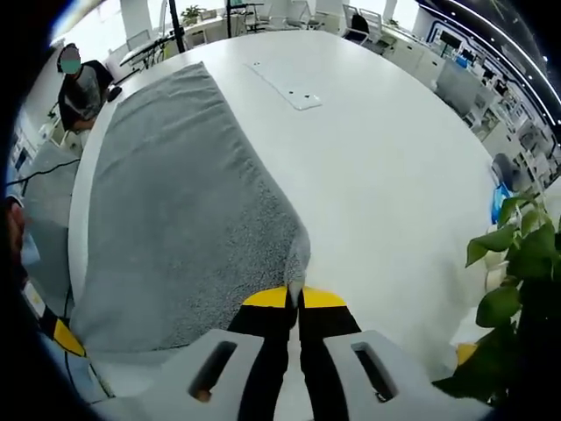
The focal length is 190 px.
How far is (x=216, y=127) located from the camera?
270mm

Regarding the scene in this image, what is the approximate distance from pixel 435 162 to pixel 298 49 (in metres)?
0.56

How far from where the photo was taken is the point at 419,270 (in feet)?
0.61

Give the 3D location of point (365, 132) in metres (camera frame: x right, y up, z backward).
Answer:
(0.134, 0.125, -0.285)

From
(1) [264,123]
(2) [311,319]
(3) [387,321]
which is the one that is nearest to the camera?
(2) [311,319]

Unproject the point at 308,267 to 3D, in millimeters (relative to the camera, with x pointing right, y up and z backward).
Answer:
(22, -69, -189)

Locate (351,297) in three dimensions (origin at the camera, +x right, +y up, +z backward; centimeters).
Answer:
(7.0, -10.2, -17.4)

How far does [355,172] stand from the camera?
24.5cm

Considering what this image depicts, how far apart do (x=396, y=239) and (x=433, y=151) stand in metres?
0.24

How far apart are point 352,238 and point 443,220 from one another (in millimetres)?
173

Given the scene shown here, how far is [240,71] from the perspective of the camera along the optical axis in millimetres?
378

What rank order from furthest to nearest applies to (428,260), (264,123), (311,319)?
(264,123) > (428,260) > (311,319)

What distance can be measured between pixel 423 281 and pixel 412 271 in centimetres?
2.6

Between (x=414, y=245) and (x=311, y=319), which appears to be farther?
(x=414, y=245)

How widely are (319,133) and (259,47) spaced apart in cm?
51.9

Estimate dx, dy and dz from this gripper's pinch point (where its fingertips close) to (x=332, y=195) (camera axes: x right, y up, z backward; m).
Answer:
(0.045, 0.066, -0.100)

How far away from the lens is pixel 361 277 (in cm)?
18.4

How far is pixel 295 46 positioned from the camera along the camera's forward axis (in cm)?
50.0

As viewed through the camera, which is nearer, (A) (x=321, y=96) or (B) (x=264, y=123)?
(B) (x=264, y=123)

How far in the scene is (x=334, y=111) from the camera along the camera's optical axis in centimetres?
30.4

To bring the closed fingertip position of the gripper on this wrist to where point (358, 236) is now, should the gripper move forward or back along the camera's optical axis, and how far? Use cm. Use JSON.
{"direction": "forward", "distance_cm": 7.7}

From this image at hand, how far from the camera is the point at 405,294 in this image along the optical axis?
6.81 inches

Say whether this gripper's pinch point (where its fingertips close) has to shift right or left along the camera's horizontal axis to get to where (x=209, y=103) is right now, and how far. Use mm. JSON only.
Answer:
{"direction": "left", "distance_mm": 164}

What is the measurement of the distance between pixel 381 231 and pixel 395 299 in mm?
89

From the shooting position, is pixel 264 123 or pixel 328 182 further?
pixel 264 123

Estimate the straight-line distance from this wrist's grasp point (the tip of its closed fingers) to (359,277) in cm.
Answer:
9.3

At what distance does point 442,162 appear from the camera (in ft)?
0.89
